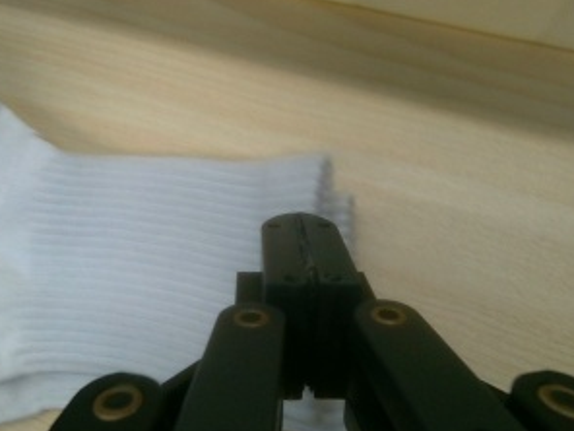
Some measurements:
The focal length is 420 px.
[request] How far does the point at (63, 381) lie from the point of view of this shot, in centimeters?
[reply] I'd say 13.6 cm.
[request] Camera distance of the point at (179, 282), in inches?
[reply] Its depth is about 5.5 in.
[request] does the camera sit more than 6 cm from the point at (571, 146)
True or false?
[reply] true
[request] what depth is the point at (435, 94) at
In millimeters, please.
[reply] Maybe 140 mm.
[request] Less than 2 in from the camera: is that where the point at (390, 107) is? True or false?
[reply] false
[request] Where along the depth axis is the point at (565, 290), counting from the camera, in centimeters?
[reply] 12.4 cm or so.
